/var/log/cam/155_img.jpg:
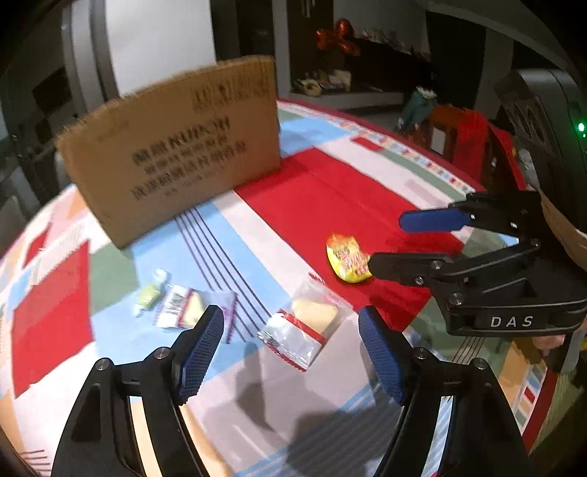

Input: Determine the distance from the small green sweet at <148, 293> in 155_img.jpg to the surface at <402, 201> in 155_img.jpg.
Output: That's roughly 29.0 centimetres.
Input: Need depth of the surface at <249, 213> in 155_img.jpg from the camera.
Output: About 23.9 centimetres.
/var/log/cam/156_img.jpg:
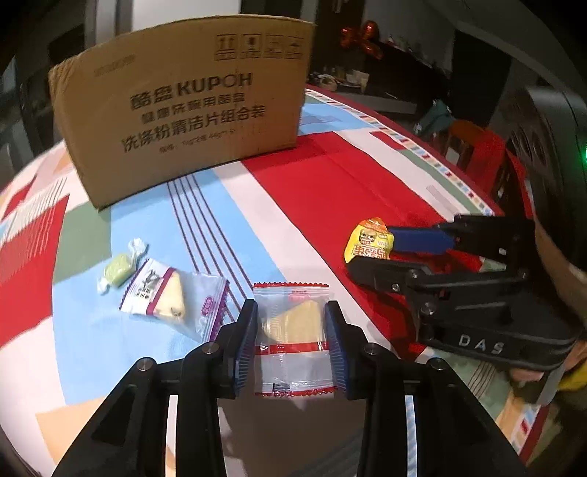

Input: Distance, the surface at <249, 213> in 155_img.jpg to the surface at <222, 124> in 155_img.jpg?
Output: Roughly 10.1 centimetres in a straight line.
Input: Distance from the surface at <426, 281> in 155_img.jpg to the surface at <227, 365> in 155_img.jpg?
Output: Just about 13.8 centimetres.
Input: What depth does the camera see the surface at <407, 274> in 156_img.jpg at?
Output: 10.4 centimetres or so.
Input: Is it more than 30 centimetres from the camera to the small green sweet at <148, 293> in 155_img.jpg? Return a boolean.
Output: false
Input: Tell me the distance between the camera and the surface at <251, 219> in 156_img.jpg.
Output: Its depth is about 17.2 centimetres.
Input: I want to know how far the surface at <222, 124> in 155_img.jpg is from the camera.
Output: That's 19.6 centimetres.
